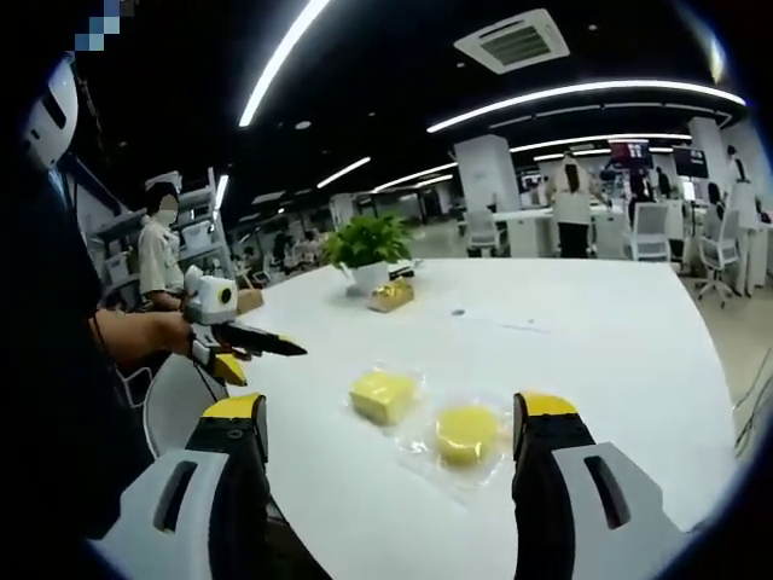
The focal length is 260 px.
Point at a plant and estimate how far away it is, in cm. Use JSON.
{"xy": [371, 241], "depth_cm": 92.6}
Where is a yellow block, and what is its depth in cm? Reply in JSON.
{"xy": [382, 395], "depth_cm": 36.1}
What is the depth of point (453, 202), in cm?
527.0
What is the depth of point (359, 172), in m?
5.07
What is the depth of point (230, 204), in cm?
461.8
